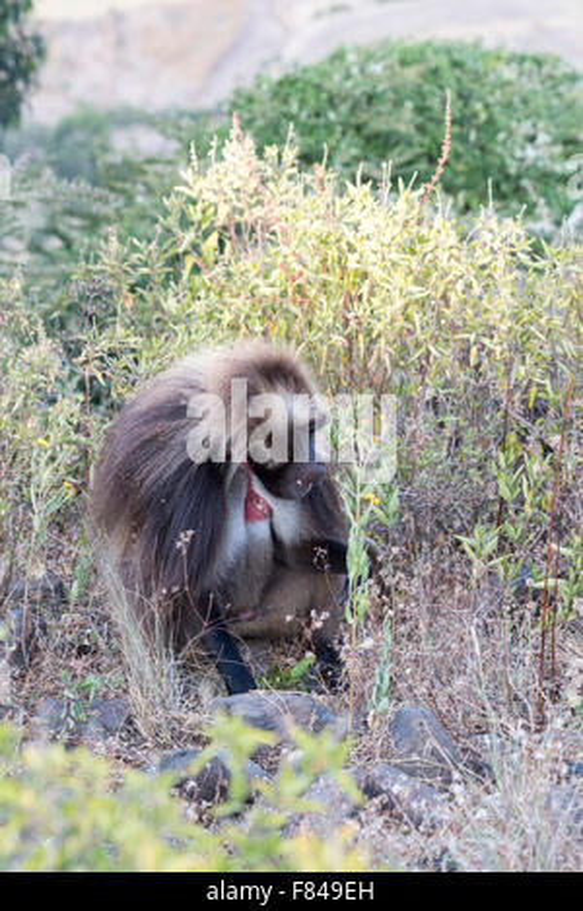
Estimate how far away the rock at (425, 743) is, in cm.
699.6
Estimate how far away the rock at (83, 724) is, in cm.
759.4
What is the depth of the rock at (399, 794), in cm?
642.2
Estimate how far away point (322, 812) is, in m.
5.996
